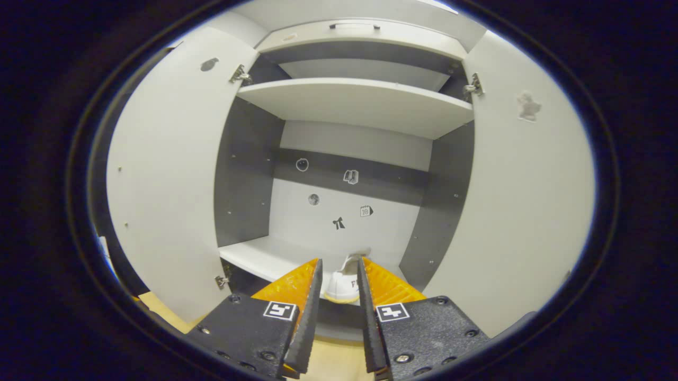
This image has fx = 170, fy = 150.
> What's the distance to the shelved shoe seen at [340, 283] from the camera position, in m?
about 0.248m
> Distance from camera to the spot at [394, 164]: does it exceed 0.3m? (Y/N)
Y
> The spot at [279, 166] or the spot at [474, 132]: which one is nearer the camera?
the spot at [474, 132]
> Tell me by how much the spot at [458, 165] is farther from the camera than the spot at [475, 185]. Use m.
about 0.081m
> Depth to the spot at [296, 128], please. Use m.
about 0.518m
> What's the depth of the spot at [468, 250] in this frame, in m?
about 0.160m
